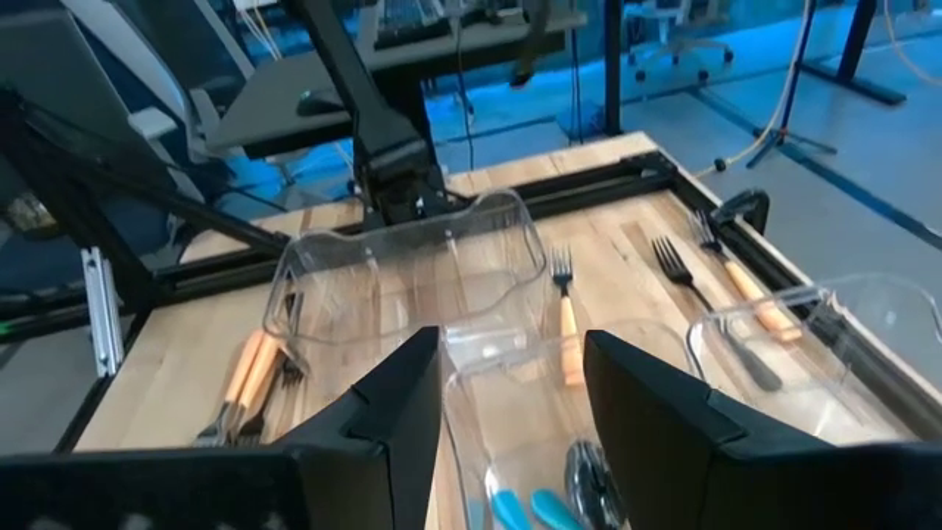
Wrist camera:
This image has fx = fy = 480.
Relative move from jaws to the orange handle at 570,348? Right by 7.6 centimetres, then down by 18.4 centimetres, then forward by 31.1 centimetres.
